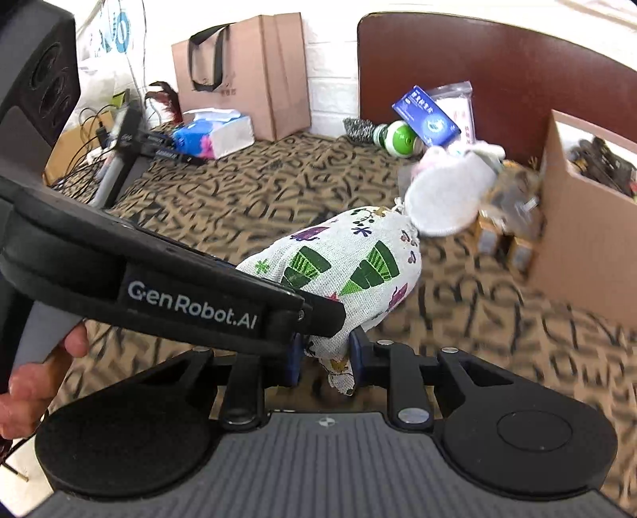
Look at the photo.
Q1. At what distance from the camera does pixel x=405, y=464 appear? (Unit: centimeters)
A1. The depth is 4.2 centimetres.

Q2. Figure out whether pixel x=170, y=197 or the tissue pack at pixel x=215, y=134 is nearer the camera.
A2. It looks like pixel x=170, y=197 is nearer.

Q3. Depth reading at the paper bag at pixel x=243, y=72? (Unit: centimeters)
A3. That's 46.4 centimetres.

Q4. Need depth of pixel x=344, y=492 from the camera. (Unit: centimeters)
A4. It's 3.7 centimetres away.

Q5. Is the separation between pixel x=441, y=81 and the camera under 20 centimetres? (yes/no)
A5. No.

